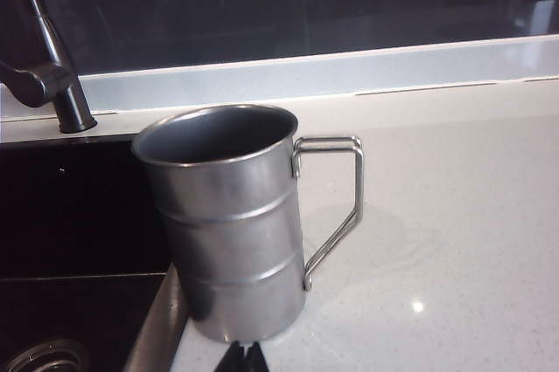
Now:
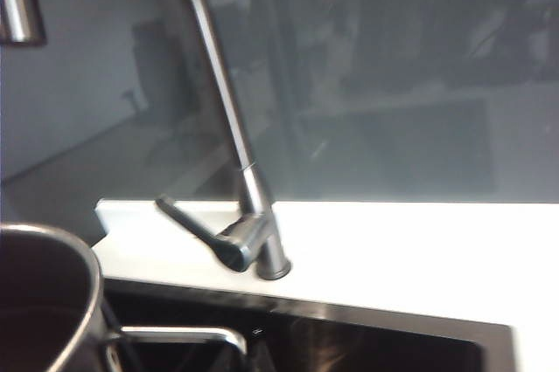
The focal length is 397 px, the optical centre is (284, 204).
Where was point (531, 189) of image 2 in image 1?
[271, 50]
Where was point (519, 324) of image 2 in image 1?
hidden
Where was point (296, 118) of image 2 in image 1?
out of view
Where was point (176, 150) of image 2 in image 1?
out of view
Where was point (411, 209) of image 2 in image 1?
[193, 71]
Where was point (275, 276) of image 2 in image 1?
[77, 128]
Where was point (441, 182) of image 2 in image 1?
[212, 48]
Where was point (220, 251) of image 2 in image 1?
[18, 85]
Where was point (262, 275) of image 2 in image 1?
[67, 129]
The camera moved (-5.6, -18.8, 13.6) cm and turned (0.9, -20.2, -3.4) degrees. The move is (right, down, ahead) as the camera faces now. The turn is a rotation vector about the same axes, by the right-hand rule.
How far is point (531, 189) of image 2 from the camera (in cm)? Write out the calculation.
In image 1: (271, 50)
Lens distortion: small
Corrected for the turn = (271, 50) rotated by (-0.9, 20.2, 3.4) degrees = (425, 52)
Disparity in y = 52 - 189 = -137 px
Pixels from centre = 52 - 204 = -152 px
Depth = (focal length * move down - pixels from centre * move ahead) / disparity = (397 * (-18.8) - (-152) * 13.6) / (-137) = (-7463.6 - (-2067.2)) / (-137) = -5396.4 / (-137) = 39.4 cm
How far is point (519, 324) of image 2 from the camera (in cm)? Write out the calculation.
In image 1: hidden, so can't triangulate
Estimated depth ~ 34.3 cm
